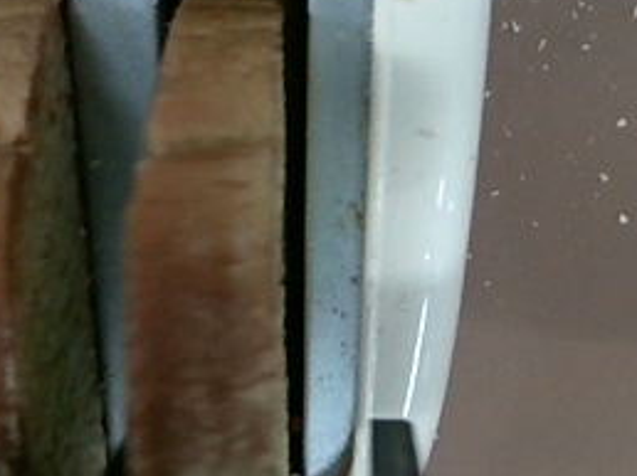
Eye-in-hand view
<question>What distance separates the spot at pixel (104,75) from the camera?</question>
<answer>Approximately 16.4 centimeters.</answer>
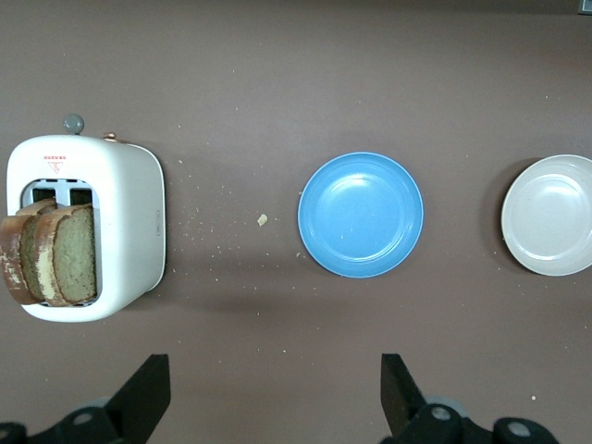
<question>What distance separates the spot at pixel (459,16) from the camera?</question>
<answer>Approximately 55.8 centimeters.</answer>
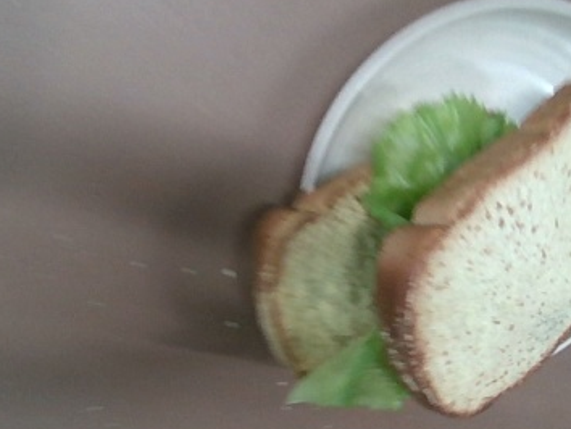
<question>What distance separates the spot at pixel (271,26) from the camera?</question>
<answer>Approximately 29.7 centimeters.</answer>
